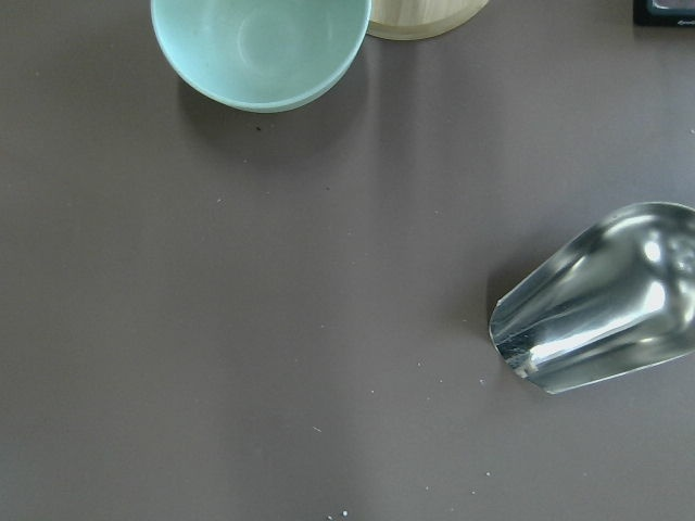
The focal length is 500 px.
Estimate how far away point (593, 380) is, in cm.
32.9
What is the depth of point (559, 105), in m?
0.347
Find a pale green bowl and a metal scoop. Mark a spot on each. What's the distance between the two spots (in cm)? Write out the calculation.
Pale green bowl: pixel (254, 54), depth ~ 35.2 cm
Metal scoop: pixel (604, 312), depth ~ 32.1 cm
Offset in the image plane ~ 29.0 cm
Depth offset = 35.2 - 32.1 = 3.1 cm
Straight-line distance = sqrt(offset in the image plane**2 + depth offset**2) = sqrt(29.0**2 + 3.1**2) = 29.2 cm
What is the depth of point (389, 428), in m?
0.348
